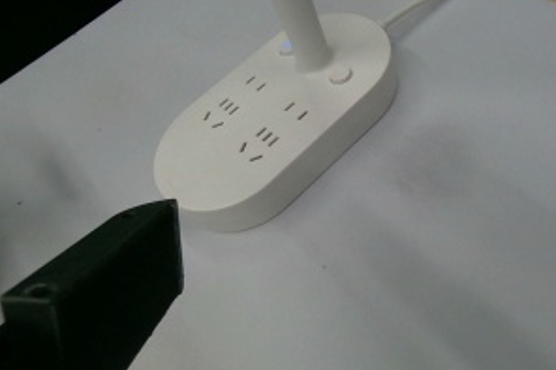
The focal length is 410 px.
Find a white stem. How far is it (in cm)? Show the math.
Location: (293, 8)
Opposite edges: (279, 16), (313, 4)
Apparent size = sqrt((313 - 279)^2 + (16 - 4)^2) = 36 px
Real size: about 2.0 cm
Depth = focal length * real size / apparent size = 410 * 2.0 / 36 = 22.8 cm
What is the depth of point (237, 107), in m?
0.270
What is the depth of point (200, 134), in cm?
26.5
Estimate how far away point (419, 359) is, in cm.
18.9
